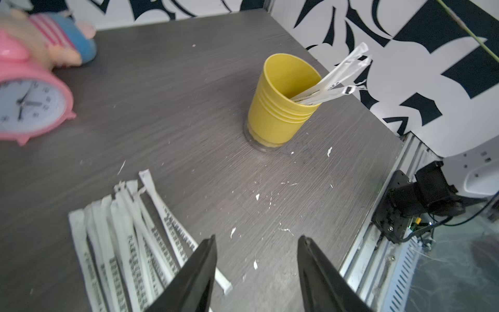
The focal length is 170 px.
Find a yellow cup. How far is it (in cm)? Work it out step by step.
Position in the image: (278, 116)
Edge pixels: (254, 95), (312, 114)
Apparent span = √((312 − 254)² + (114 − 95)²) = 61 px
Actual span ≈ 10.2 cm
Depth = focal length × actual span / apparent span = 170 × 10.2 / 61 = 28.4 cm
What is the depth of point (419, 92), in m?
0.555
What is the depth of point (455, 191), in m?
0.312
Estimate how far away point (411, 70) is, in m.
0.546
